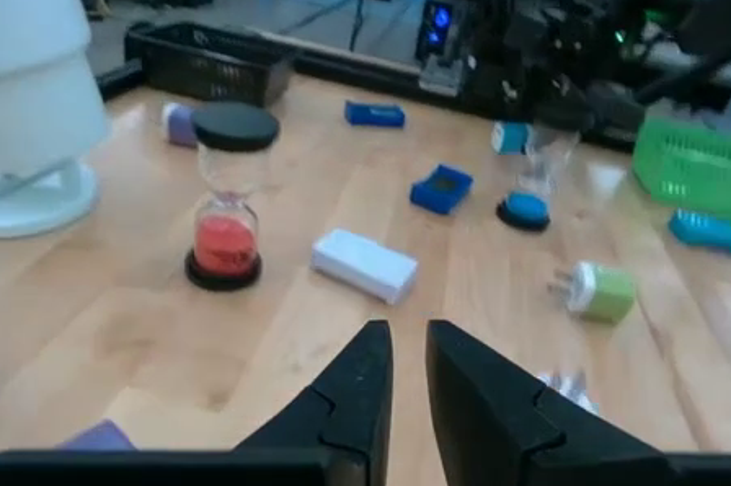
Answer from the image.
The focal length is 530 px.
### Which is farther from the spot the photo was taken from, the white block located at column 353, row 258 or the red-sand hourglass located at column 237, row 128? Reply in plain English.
Checking the white block located at column 353, row 258 against the red-sand hourglass located at column 237, row 128, the farther from the camera turns out to be the white block.

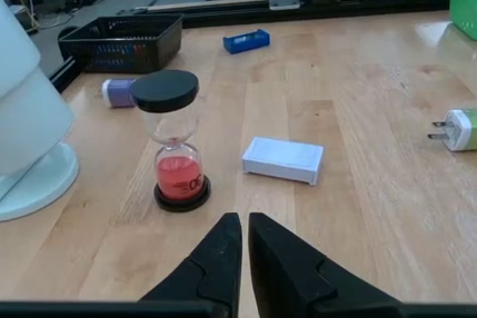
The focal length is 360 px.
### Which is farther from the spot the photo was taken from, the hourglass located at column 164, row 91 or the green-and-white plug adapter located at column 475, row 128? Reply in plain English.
Checking the hourglass located at column 164, row 91 against the green-and-white plug adapter located at column 475, row 128, the farther from the camera turns out to be the green-and-white plug adapter.

